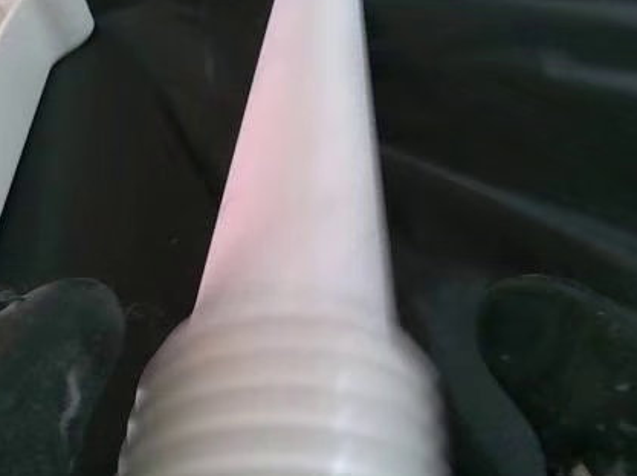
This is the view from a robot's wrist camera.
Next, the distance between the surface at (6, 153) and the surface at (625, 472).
0.201 m
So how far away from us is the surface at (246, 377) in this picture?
0.079 m
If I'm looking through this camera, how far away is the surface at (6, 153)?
0.203 m
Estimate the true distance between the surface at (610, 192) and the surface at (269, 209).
0.088 m
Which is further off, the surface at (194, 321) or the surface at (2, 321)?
the surface at (194, 321)
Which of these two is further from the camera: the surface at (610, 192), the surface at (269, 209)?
the surface at (610, 192)
